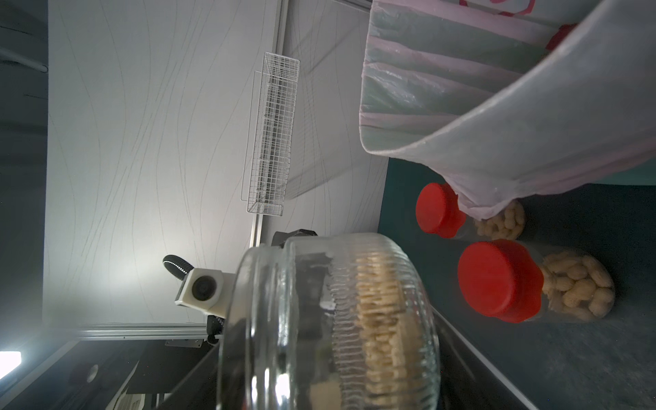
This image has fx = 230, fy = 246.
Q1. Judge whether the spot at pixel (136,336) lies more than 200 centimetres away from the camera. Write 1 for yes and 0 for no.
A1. 0

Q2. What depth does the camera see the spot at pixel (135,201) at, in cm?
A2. 67.6 centimetres

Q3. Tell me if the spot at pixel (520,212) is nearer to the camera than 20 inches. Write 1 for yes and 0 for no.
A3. 1

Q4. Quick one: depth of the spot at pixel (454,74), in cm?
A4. 22.9 centimetres

